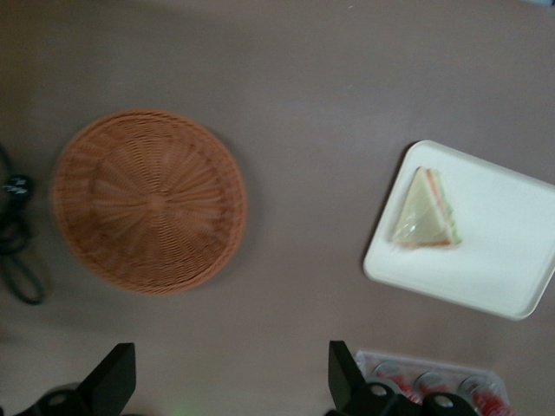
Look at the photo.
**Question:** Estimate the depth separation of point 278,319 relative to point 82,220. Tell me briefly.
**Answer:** It's 4.0 inches farther away.

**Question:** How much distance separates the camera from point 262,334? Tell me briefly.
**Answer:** 25.0 inches, roughly.

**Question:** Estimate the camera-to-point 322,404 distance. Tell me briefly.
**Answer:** 26.5 inches.

